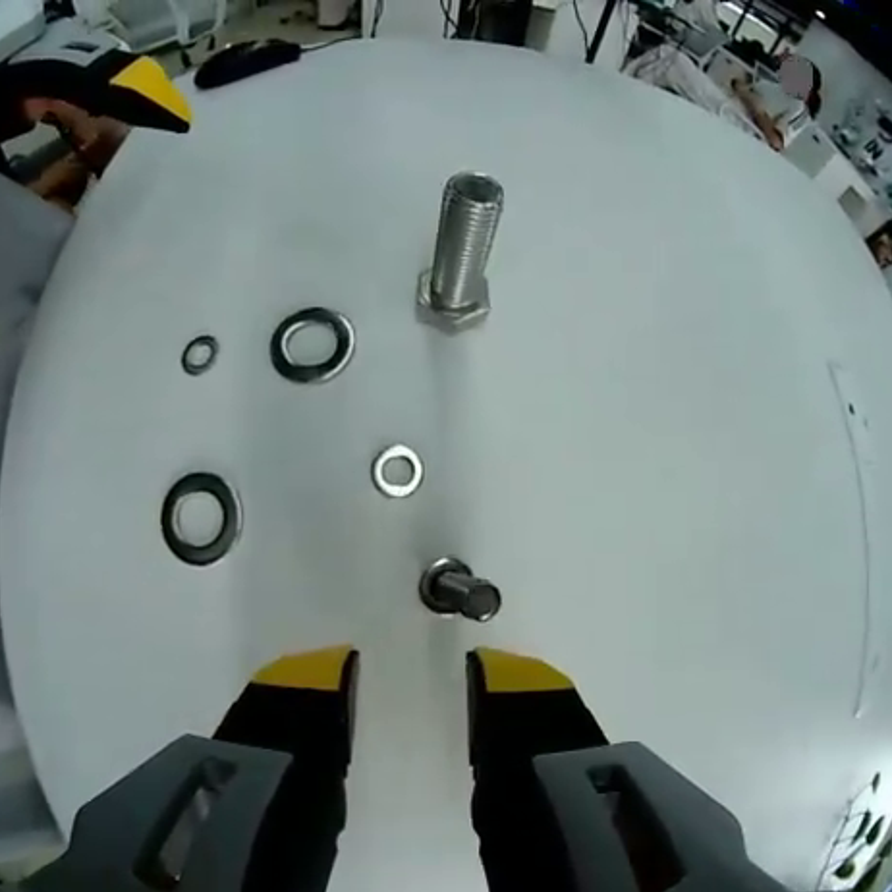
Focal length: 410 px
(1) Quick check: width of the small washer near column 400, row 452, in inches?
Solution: 0.7
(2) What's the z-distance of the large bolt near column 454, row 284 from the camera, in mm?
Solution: 139
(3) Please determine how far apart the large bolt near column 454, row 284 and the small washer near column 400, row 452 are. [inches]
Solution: 2.6
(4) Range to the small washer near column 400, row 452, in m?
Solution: 0.151
